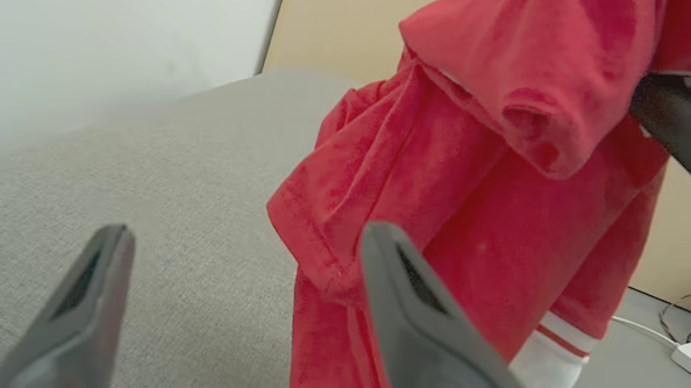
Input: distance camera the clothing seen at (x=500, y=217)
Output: 8.6 inches
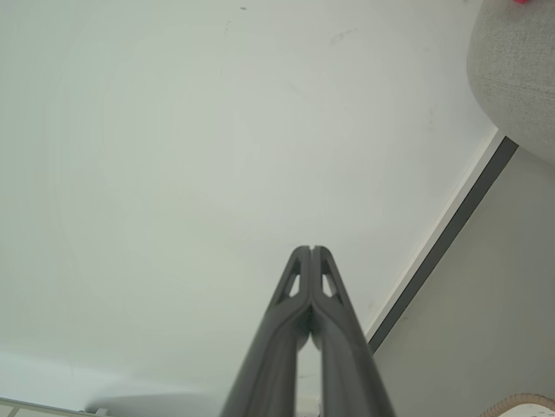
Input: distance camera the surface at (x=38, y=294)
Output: 32.0 inches
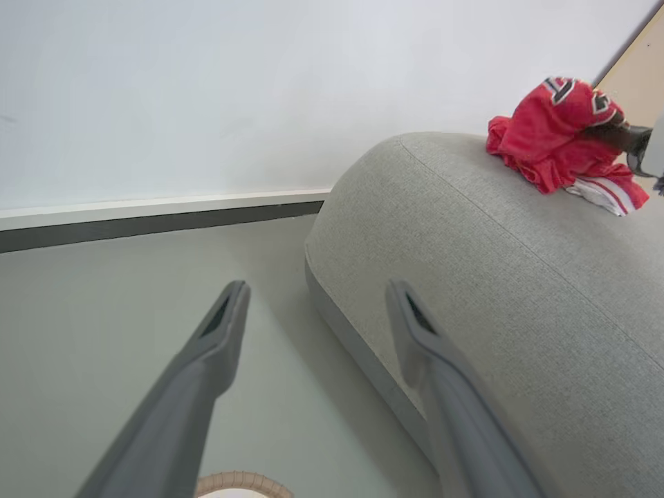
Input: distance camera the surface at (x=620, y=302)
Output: 12.3 inches
